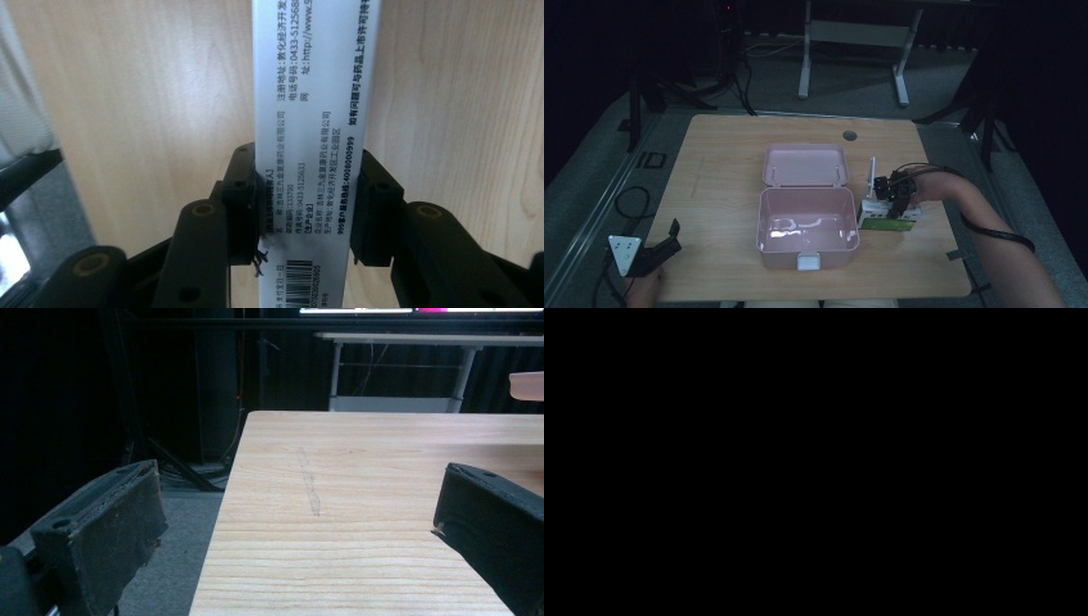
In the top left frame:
the point at (516,190) distance from viewpoint: 20 centimeters.
depth offset the desk near (140,96) relative to the white carton near (315,128): 11 centimeters.
the point at (53,46) compared to the point at (338,96), nearer: The point at (338,96).
the point at (357,198) z distance from camera: 8 centimeters.
closer to camera (the point at (122,151) vs the point at (192,217)): The point at (192,217).
